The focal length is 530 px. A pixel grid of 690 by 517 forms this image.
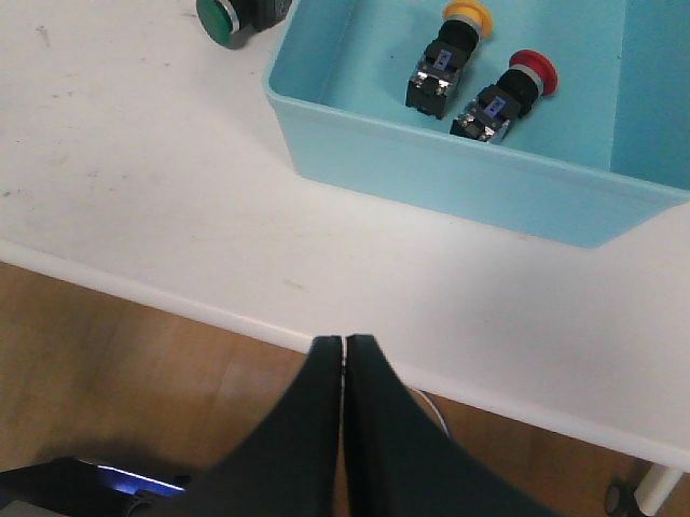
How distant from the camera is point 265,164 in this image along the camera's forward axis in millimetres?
387

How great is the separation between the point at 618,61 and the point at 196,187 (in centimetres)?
33.6

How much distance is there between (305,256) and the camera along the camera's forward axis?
36.1 cm

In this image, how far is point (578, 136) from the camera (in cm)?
39.2

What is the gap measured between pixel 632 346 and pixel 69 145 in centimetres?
41.0

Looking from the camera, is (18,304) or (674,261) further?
(18,304)

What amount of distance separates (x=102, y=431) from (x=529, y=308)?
0.877 metres

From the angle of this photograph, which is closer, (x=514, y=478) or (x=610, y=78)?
(x=610, y=78)

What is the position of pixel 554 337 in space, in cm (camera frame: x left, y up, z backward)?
(-13.7, -5.9, -34.5)

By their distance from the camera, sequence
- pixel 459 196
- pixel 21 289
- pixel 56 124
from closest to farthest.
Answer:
pixel 459 196
pixel 56 124
pixel 21 289

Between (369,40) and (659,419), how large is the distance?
0.335 m

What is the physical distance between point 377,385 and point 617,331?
1.020 ft

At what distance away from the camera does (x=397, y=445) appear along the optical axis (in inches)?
2.85

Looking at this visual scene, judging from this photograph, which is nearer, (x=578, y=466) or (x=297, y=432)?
(x=297, y=432)

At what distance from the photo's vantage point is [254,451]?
0.070m

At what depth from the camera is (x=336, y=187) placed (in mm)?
381

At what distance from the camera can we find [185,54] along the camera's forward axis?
420 millimetres

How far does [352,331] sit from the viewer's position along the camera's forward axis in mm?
344

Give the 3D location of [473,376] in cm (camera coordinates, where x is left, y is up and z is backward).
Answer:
(-8.3, -8.2, -33.5)

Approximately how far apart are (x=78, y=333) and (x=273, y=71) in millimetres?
910

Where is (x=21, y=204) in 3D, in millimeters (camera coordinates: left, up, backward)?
(222, 29, -370)

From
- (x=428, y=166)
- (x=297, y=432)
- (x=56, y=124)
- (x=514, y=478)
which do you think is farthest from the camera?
(x=514, y=478)

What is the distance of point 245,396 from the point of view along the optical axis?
992 millimetres
